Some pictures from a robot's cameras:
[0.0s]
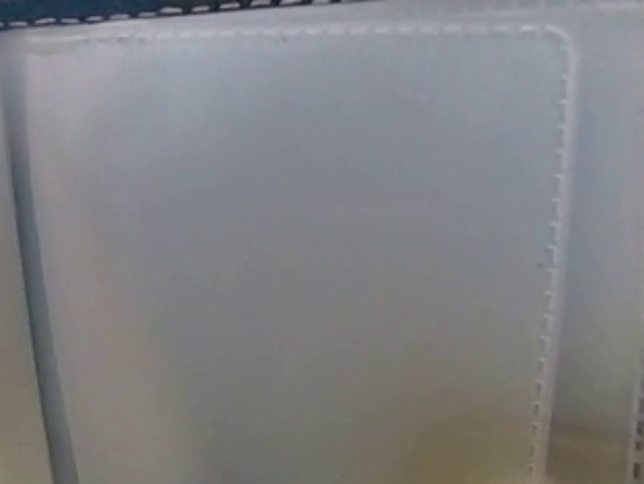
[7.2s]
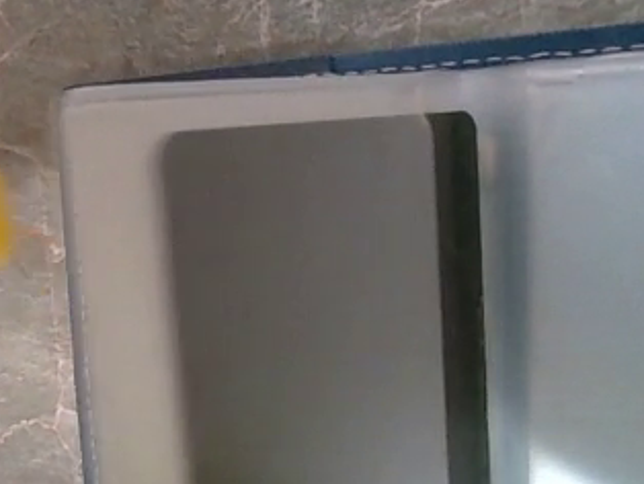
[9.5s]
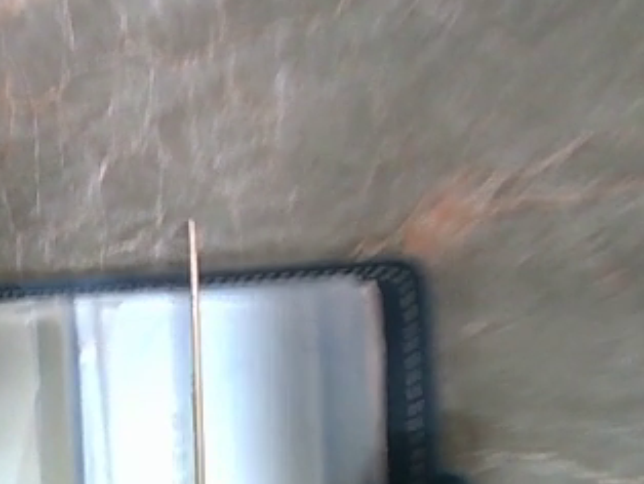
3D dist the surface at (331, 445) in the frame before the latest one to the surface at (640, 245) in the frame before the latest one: 6 cm
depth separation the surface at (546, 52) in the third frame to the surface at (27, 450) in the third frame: 3 cm
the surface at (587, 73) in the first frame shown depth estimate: 7 cm
